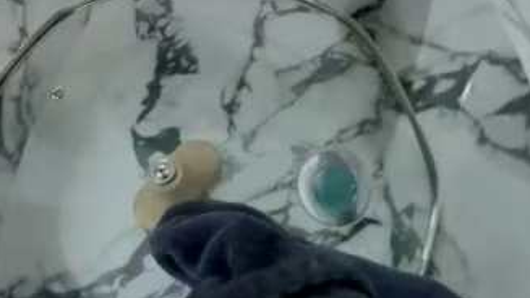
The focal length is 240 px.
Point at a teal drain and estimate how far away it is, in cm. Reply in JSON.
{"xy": [329, 185], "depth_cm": 18.0}
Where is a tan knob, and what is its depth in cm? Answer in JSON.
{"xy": [172, 178], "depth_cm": 16.7}
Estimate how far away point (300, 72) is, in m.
0.208
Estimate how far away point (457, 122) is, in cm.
10.6
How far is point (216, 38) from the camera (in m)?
0.215
